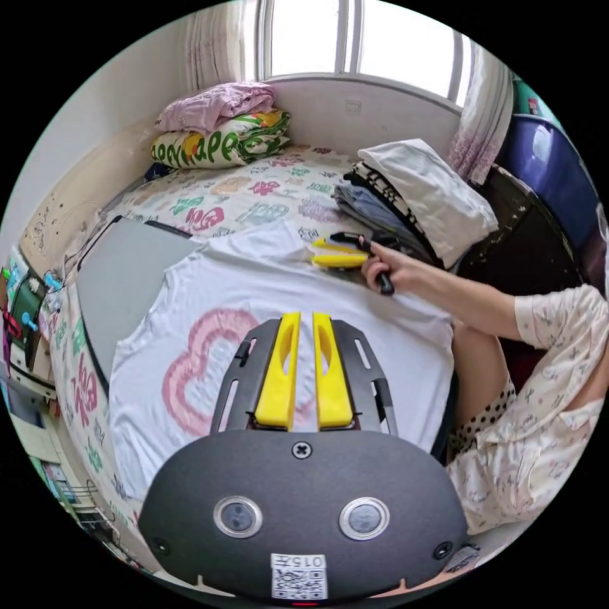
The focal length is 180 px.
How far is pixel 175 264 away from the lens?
523 mm

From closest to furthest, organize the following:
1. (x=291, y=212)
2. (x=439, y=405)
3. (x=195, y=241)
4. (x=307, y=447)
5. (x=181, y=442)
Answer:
(x=307, y=447), (x=181, y=442), (x=439, y=405), (x=195, y=241), (x=291, y=212)

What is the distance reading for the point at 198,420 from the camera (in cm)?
33.2

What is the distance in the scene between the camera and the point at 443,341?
0.448 meters

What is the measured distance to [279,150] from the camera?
1.220 meters

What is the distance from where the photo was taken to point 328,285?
1.616ft

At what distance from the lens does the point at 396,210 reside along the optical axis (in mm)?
540

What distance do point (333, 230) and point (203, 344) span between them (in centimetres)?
59.7

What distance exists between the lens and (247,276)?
50.6cm

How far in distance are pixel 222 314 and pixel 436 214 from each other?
74.8cm

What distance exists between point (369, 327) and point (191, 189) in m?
1.374

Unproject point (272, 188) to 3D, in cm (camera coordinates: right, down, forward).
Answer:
(-18.3, -67.1, 83.7)

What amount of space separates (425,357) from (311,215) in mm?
678

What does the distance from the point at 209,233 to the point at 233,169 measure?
2.794ft

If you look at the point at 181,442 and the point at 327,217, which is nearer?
the point at 181,442

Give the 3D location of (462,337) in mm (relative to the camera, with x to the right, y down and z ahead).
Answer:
(533, 93, 462)

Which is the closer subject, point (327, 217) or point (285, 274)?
point (285, 274)

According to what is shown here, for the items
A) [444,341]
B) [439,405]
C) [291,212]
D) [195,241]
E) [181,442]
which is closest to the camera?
[181,442]

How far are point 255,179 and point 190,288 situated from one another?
33.94 inches

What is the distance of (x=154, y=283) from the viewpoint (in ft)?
1.672

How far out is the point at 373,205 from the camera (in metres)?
0.585

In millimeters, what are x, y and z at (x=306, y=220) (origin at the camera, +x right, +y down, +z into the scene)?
(4, -369, 680)
